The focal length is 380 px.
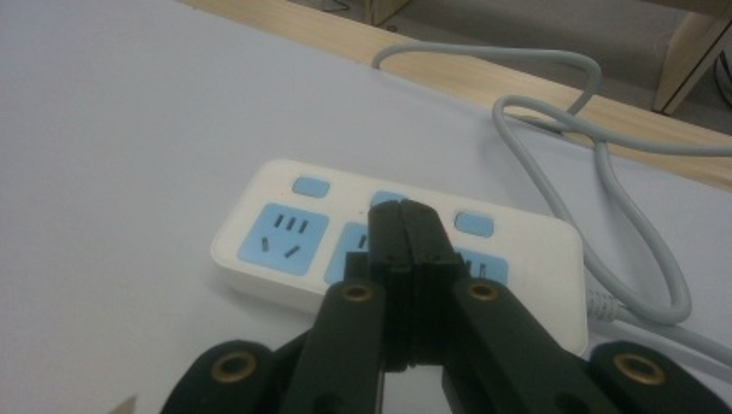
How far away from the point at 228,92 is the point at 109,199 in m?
0.119

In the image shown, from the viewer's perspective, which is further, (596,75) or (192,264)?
(596,75)

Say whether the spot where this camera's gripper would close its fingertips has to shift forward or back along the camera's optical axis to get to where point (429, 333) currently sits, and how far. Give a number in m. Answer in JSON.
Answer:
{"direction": "back", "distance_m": 0.033}

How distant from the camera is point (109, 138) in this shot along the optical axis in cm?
26.2

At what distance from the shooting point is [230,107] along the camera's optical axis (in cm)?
28.3

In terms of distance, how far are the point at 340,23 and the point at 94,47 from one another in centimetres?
23.7

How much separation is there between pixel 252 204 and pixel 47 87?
248 millimetres

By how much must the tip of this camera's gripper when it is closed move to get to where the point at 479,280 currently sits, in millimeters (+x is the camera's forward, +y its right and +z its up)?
(-37, 14, -8)

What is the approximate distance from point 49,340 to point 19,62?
281 mm

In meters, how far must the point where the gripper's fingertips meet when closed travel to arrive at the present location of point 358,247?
0.062

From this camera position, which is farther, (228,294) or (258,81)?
(258,81)

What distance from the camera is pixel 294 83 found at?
301 mm

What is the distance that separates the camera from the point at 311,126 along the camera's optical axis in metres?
0.269

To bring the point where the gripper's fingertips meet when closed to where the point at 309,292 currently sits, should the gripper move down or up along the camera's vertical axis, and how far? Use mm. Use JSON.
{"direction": "down", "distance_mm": 30}

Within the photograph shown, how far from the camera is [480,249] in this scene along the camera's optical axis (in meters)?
0.172

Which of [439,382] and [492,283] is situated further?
[439,382]

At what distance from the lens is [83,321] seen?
18.1 cm

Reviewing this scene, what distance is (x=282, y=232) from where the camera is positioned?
177 millimetres

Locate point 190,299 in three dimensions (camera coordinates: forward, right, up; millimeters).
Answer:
(188, -88, -47)

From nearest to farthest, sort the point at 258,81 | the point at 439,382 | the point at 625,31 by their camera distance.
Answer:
1. the point at 439,382
2. the point at 258,81
3. the point at 625,31

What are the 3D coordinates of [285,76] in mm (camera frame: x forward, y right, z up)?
(308, -65, 107)

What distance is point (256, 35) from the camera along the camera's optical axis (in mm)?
350

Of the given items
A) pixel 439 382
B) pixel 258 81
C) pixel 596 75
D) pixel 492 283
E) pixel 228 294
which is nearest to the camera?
pixel 492 283

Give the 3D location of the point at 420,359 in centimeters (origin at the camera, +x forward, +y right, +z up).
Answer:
(8.0, 1.2, -3.3)

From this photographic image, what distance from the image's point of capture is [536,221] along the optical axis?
0.595ft

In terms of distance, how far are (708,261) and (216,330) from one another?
0.859ft

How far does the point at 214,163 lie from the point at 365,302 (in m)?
0.210
